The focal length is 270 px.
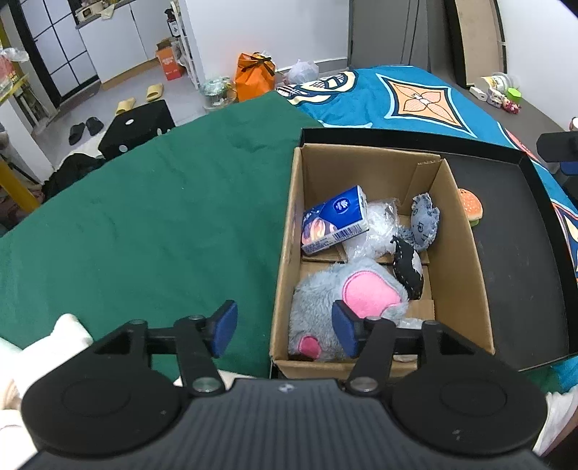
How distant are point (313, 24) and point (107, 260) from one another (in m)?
1.54

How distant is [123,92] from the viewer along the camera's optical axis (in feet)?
5.32

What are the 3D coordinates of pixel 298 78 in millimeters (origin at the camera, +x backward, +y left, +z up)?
(-1172, -68, 814)

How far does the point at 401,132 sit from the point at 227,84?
1087 mm

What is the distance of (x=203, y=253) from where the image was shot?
31.6 centimetres

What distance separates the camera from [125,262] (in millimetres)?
319

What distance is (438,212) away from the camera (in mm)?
231

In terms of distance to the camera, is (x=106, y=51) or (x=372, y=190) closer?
(x=372, y=190)

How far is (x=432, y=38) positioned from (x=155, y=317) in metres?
0.88

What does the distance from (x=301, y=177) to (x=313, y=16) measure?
1.45 m

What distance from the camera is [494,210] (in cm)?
30.0

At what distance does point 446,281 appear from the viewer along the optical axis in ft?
0.72

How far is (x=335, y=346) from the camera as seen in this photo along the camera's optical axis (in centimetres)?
17.2

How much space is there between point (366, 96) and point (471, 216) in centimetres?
31.4

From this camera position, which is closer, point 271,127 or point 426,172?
point 426,172

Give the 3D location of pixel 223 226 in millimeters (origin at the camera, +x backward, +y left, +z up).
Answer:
(-334, 78, 19)

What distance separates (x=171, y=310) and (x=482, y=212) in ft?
1.39

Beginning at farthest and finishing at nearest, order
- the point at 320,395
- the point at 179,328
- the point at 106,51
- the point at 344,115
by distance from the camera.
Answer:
the point at 106,51, the point at 344,115, the point at 179,328, the point at 320,395

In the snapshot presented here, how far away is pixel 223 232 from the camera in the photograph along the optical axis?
33.0cm

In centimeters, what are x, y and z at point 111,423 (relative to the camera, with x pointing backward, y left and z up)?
(-3.8, 3.7, -3.9)

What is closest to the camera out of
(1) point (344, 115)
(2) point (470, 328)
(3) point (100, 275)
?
(2) point (470, 328)

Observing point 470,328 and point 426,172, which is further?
point 426,172

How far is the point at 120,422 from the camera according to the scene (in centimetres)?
4.0
